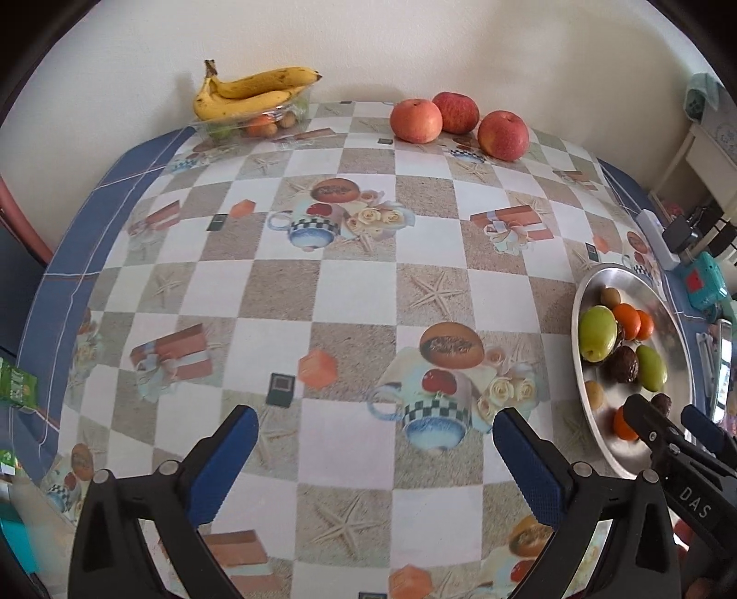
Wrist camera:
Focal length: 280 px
Question: Give the 3D distance separating the point at (462, 176) and the point at (176, 122). Give it in mm.
Answer: 603 mm

Question: Give the 3D distance separating the point at (428, 293) and the point at (604, 356). Give it in mm.
Answer: 165 mm

Question: Give the 3D distance separating the point at (523, 285) and the point at (336, 430). Give it in mm.
Answer: 210 mm

Question: How far back from the lens is the point at (336, 430)? Give it in mm.
Answer: 187 mm

Question: depth from camera for the point at (604, 356)
Give it in mm.
Answer: 175 mm

Question: Is the point at (176, 122) nearer the camera than the point at (523, 285), or is it the reverse?
Answer: The point at (523, 285)

